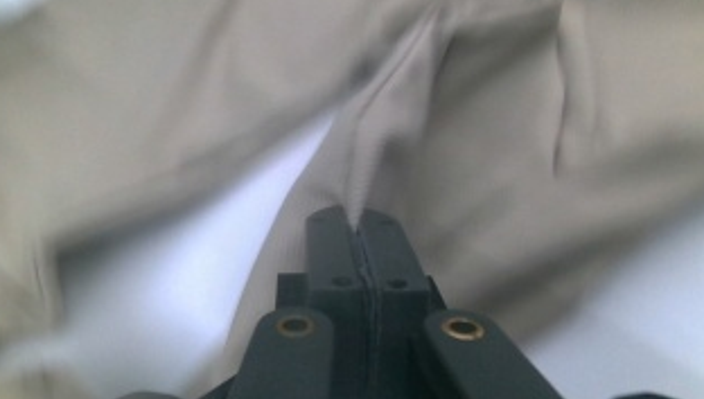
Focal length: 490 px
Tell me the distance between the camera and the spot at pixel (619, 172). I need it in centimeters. around 15.2 cm
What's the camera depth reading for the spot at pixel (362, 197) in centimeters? around 14.5 cm
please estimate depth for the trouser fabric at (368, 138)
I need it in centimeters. around 16.2 cm
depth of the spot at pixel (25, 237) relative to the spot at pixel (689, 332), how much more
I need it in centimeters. around 2.8 cm
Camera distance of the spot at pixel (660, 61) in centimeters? around 18.8 cm
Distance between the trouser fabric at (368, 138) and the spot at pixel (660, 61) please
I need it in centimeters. around 11.1 cm
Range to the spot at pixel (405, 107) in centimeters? around 17.2 cm
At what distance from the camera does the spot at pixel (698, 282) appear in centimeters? around 14.4 cm
